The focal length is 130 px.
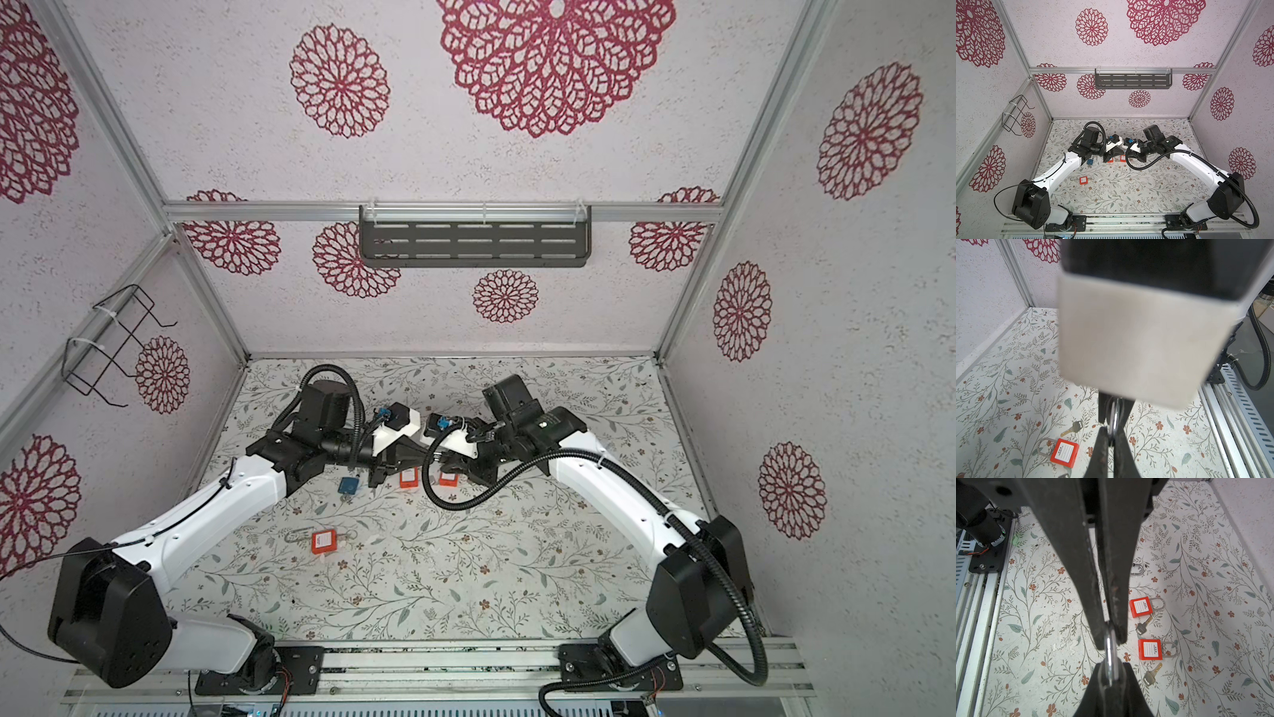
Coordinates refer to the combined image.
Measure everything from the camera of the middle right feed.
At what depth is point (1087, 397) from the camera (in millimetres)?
366

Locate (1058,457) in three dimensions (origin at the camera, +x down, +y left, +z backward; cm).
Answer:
(18.4, 11.2, -26.3)

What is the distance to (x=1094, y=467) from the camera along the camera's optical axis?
61 millimetres

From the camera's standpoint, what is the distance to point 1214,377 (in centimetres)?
40.0

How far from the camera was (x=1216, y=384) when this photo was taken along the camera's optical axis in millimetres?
402

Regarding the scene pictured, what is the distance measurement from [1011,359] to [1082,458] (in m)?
0.38

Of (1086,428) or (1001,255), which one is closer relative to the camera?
(1086,428)

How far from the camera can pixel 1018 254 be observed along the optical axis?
1.857 feet

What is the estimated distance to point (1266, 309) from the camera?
58.7 cm

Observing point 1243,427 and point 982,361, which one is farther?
point 982,361

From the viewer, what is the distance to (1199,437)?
0.31 meters

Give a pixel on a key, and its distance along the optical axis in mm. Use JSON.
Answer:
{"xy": [1073, 428], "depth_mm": 315}

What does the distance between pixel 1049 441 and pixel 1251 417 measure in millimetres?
488

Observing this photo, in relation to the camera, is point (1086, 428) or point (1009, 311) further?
point (1009, 311)

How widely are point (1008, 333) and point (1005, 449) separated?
1.386 feet

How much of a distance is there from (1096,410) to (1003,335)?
1.617 ft

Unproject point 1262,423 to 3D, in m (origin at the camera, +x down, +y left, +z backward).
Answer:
(0.146, -0.355, -0.335)

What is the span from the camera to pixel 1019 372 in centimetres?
41.6
